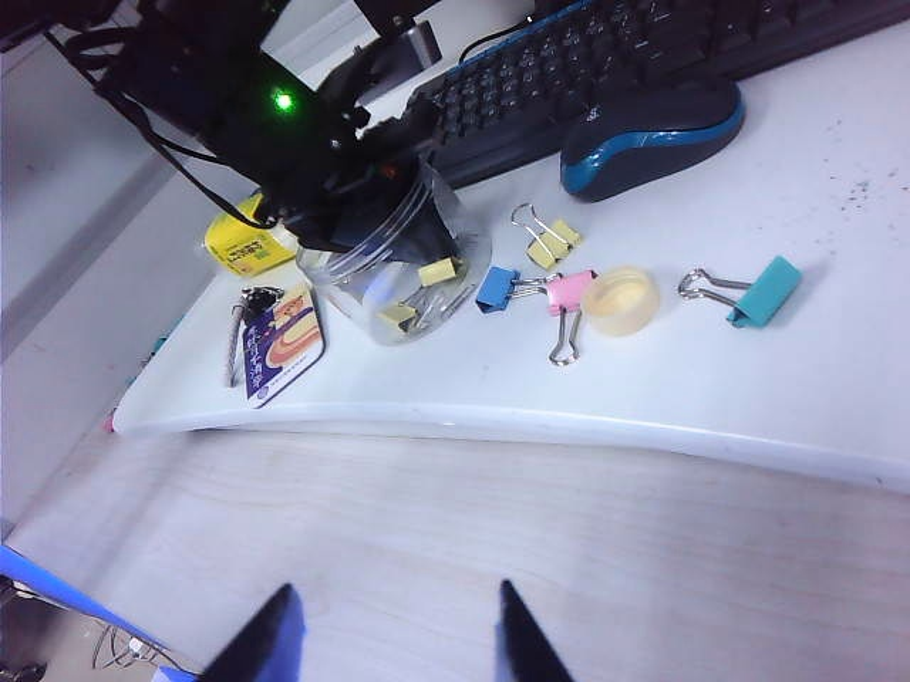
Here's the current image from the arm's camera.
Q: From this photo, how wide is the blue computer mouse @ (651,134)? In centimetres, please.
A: 4.7cm
